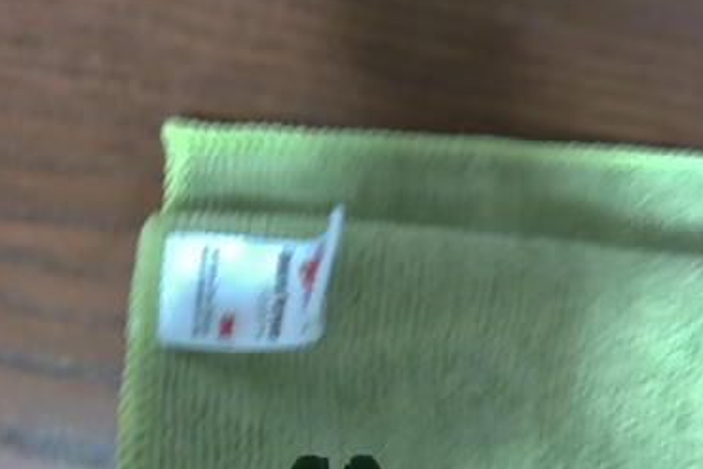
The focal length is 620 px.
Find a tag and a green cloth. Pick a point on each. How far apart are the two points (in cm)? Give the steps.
Tag: pixel (244, 281), depth ≈ 12.2 cm
Green cloth: pixel (620, 363), depth ≈ 14.0 cm
Difference in the image plane ≈ 8.5 cm
Depth difference = 14.0 − 12.2 = 1.8 cm
Straight-line distance = √(difference in the image plane² + depth difference²) = √(8.5² + 1.8²) = 8.7 cm
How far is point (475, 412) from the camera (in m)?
0.14
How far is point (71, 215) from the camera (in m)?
0.13
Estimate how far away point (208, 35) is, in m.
0.14
